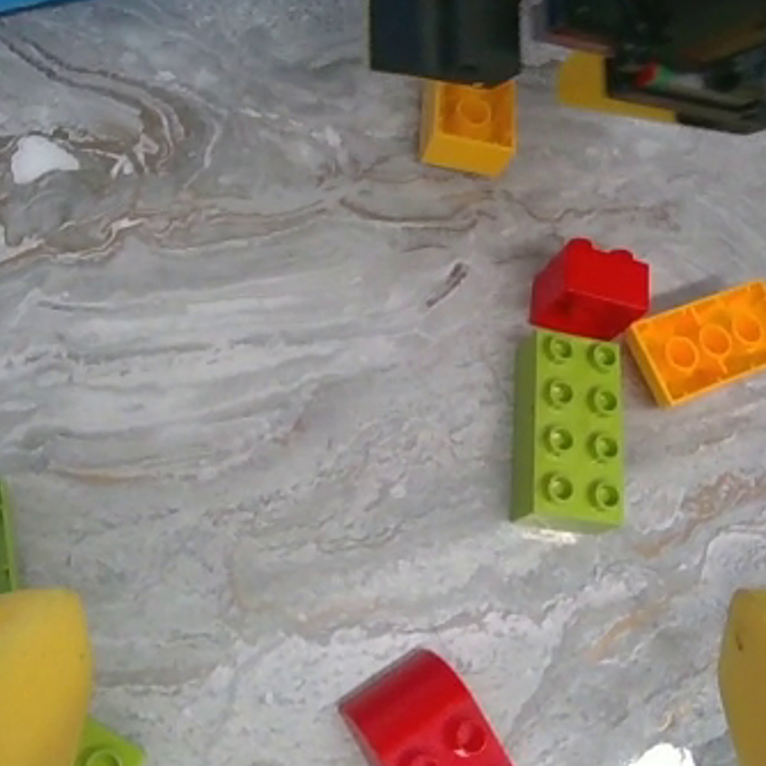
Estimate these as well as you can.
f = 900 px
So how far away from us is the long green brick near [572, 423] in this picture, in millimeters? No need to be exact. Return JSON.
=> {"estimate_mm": 297}
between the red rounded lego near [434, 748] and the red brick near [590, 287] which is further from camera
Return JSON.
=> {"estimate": "red brick"}
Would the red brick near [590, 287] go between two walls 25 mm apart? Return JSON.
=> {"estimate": false}
